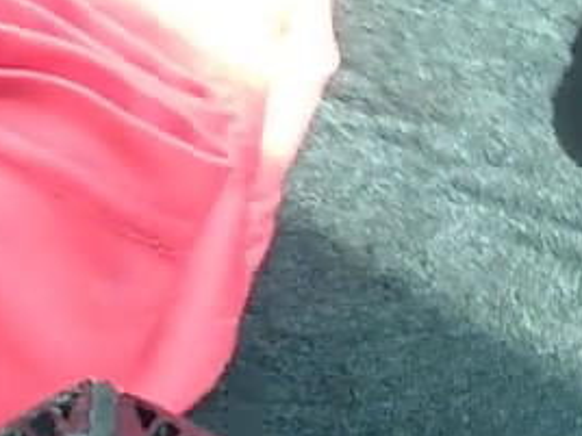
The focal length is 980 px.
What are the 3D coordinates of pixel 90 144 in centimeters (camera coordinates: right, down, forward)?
(-3.6, -1.4, 17.6)

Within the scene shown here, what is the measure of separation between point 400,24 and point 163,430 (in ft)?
0.374

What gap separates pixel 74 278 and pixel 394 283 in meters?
0.071

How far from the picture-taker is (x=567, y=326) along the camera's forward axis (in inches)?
8.82

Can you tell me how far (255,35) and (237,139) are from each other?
2.4cm

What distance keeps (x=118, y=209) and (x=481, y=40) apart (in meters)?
0.086

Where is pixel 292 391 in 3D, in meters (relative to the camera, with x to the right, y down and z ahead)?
(0.000, 0.037, 0.211)

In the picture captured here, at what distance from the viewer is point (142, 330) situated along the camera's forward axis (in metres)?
0.180

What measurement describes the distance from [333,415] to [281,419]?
0.038 ft

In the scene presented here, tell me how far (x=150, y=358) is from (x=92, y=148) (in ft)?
0.132

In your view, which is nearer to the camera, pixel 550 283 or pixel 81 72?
pixel 81 72

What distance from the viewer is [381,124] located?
20.9 centimetres

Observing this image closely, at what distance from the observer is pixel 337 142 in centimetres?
20.7

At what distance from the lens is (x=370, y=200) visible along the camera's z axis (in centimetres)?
21.0

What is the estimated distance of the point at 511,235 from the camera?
219 millimetres

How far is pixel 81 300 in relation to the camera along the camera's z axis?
178 millimetres

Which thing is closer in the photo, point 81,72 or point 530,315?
point 81,72

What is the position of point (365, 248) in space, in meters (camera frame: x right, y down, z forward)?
(0.016, 0.007, 0.211)

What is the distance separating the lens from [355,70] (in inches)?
8.13

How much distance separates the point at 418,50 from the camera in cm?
20.9
